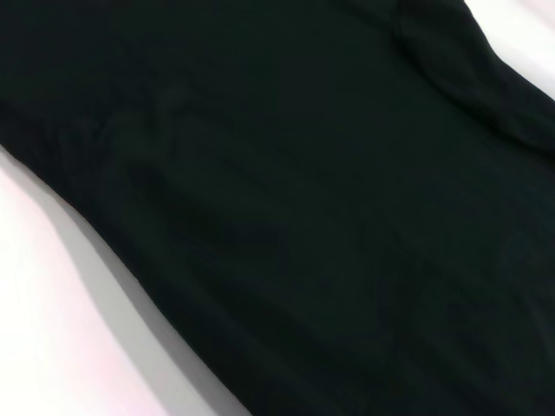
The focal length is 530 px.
Operator: Which is nearer to the camera, would you say: the spot at 131,399 or the spot at 452,41?
Robot: The spot at 131,399
Operator: Which is nearer to the camera, would you say: the spot at 511,102 or the spot at 55,322?
Robot: The spot at 55,322
Operator: Which is nearer to the camera, would you say: the spot at 284,26 or the spot at 34,222?
Robot: The spot at 34,222
Operator: What is the distance between the camera and the spot at 410,366?
Robot: 25.0 cm
